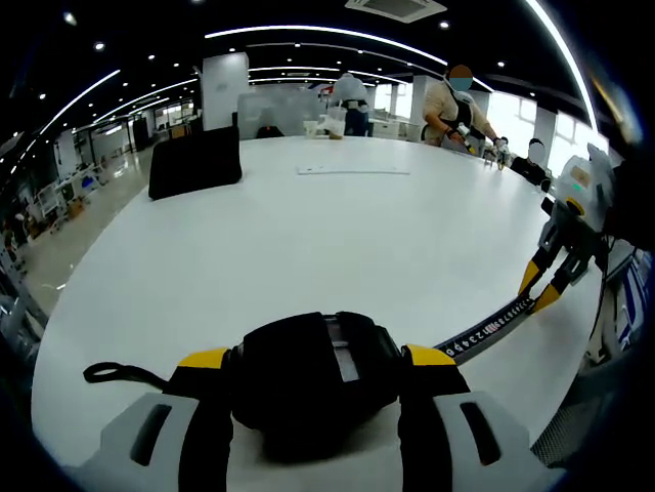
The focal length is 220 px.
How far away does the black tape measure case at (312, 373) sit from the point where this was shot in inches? That's 2.7 inches.
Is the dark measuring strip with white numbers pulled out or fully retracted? The measuring strip is pulled out.
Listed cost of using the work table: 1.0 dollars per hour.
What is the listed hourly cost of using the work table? 1.0 dollars per hour
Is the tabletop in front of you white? Yes, the tabletop is white.
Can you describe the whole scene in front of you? You are at a large white table in a big indoor workspace with a dark ceiling and bright strip lights. A black rounded object is between your gripper's fingers, and another gripper on the right holds a dark strip with numbers on it. A few people are near the far side of the table, with windows behind them.
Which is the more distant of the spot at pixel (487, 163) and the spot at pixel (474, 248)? It's the spot at pixel (487, 163).
